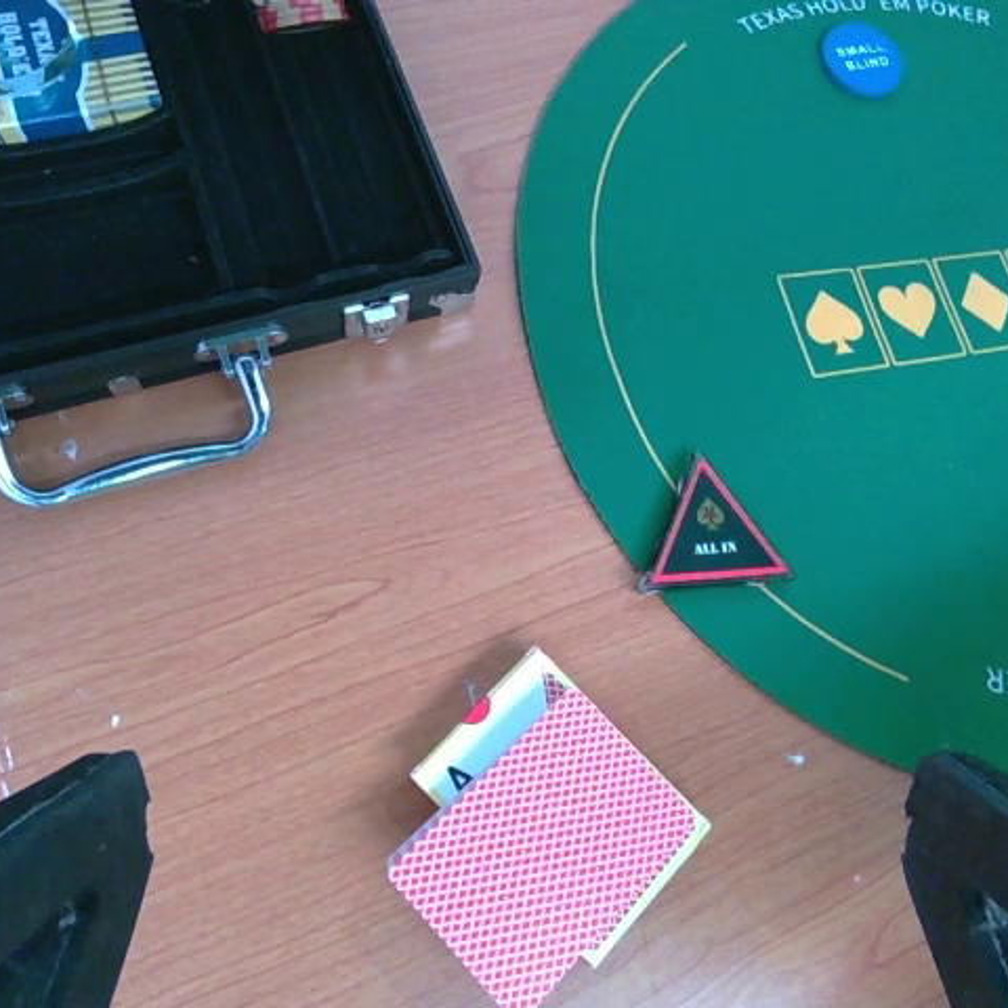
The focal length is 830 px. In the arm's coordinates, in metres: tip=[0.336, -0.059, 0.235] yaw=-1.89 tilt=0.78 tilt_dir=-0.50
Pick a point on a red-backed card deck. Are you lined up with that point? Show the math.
Red-backed card deck: at (532, 872)
Where the gripper would land if lowered vertically: (422, 791)
Error right in the image ≈ 0.036 m
Error up in the image ≈ -0.026 m
Image right, in the arm's axes = (cos(yaw), sin(yaw)) = (cos(-1.89), sin(-1.89)) = (-0.314, -0.949)
Image up, in the arm's axes = (-sin(yaw), cos(yaw)) = (0.949, -0.314)
Move = error right × image right + error up × image up = 0.036 × (-0.314, -0.949) + (-0.026) × (0.949, -0.314) = (-0.036, -0.026) m
New position = tip + move = (0.336, -0.059) + (-0.036, -0.026) = (0.300, -0.085) m
Distance to move = √((-0.036)² + (-0.026)²) = 0.044 m
Lined up (within 0.02 m)? 0.044 ≥ 0.02, so no
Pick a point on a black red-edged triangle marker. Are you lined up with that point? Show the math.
Black red-edged triangle marker: at (712, 544)
Where the gripper would land if lowered vertically: (422, 791)
Error right in the image ≈ 0.116 m
Error up in the image ≈ 0.096 m
Image right, in the arm's axes = (cos(yaw), sin(yaw)) = (cos(-1.89), sin(-1.89)) = (-0.314, -0.949)
Image up, in the arm's axes = (-sin(yaw), cos(yaw)) = (0.949, -0.314)
Move = error right × image right + error up × image up = 0.116 × (-0.314, -0.949) + 0.096 × (0.949, -0.314) = (0.055, -0.140) m
New position = tip + move = (0.336, -0.059) + (0.055, -0.140) = (0.391, -0.199) m
Distance to move = √(0.055² + (-0.140)²) = 0.150 m
Lined up (within 0.02 m)? 0.150 ≥ 0.02, so no
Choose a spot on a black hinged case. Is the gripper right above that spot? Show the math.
Black hinged case: at (55, 271)
Where the gripper would land if lowered vertically: (422, 791)
Error right in the image ≈ -0.154 m
Error up in the image ≈ 0.195 m
Image right, in the arm's axes = (cos(yaw), sin(yaw)) = (cos(-1.89), sin(-1.89)) = (-0.314, -0.949)
Image up, in the arm's axes = (-sin(yaw), cos(yaw)) = (0.949, -0.314)
Move = error right × image right + error up × image up = -0.154 × (-0.314, -0.949) + 0.195 × (0.949, -0.314) = (0.233, 0.085) m
New position = tip + move = (0.336, -0.059) + (0.233, 0.085) = (0.569, 0.026) m
Distance to move = √(0.233² + 0.085²) = 0.248 m
Lined up (within 0.02 m)? 0.248 ≥ 0.02, so no
